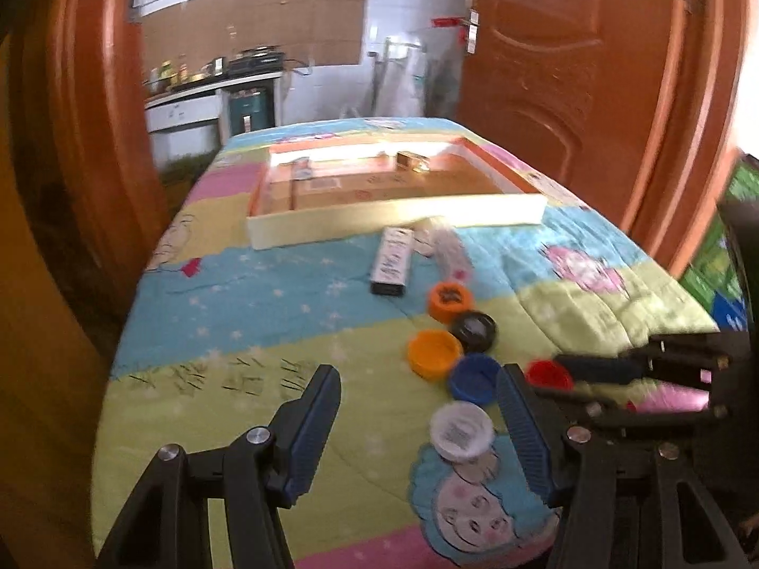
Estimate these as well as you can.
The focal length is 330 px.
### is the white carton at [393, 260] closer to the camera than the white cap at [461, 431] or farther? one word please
farther

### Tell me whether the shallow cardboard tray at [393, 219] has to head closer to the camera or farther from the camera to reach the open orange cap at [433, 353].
closer

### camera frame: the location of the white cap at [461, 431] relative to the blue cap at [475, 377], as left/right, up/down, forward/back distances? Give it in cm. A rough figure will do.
left 1 centimeter, then down 2 centimeters, then back 2 centimeters

